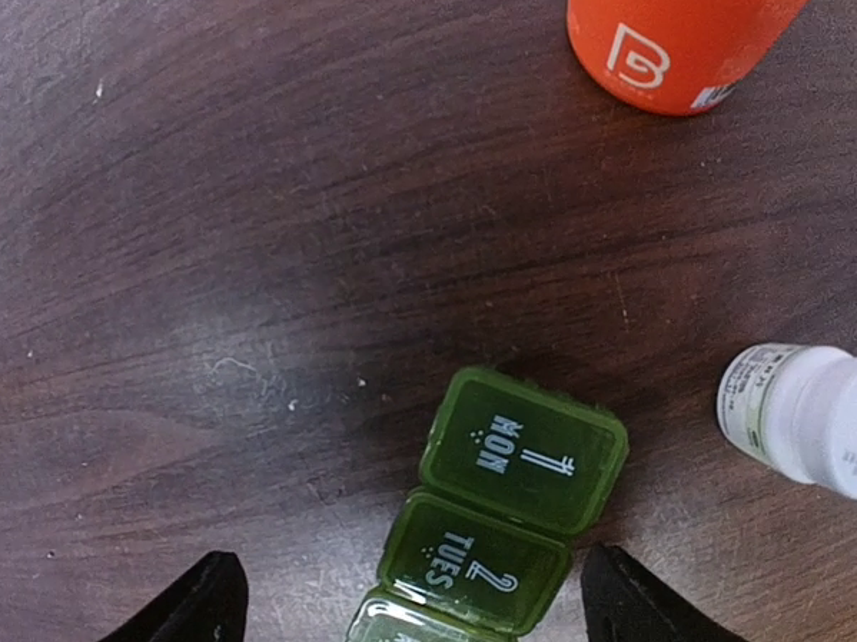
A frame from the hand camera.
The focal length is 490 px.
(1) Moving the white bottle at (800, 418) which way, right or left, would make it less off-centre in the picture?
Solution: left
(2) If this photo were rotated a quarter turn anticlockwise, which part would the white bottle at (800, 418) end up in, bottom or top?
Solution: top
